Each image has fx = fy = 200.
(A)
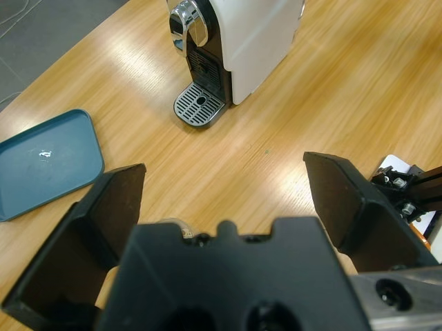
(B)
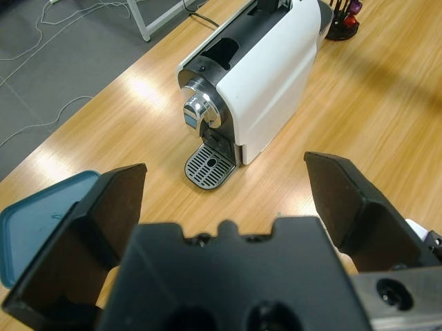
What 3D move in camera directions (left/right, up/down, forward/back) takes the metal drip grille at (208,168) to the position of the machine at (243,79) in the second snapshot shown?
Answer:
right: 53 millimeters, up: 90 millimeters and back: 166 millimeters
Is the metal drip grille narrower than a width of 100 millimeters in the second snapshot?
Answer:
yes
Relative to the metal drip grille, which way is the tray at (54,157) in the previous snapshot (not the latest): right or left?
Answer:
left
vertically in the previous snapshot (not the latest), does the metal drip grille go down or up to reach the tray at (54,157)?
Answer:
down
